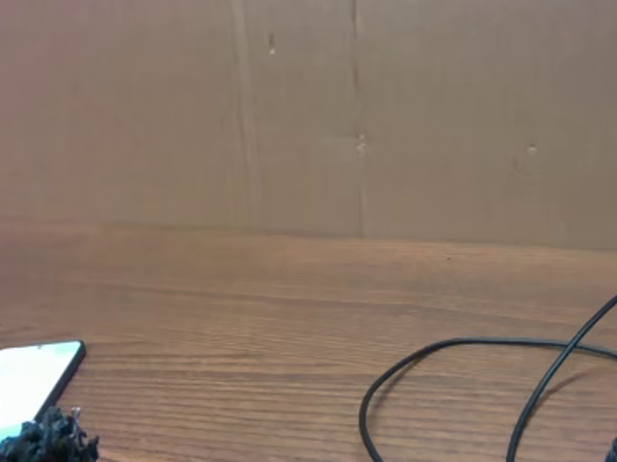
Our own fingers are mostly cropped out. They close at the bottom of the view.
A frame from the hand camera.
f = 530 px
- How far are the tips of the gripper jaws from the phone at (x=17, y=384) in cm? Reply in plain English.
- From the end effector fingertips to the phone at (x=17, y=384) it is 41.5 cm.
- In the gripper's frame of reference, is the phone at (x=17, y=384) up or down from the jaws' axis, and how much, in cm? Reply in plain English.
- The gripper's vertical error to the phone at (x=17, y=384), expressed in its own frame, is 19.0 cm down.
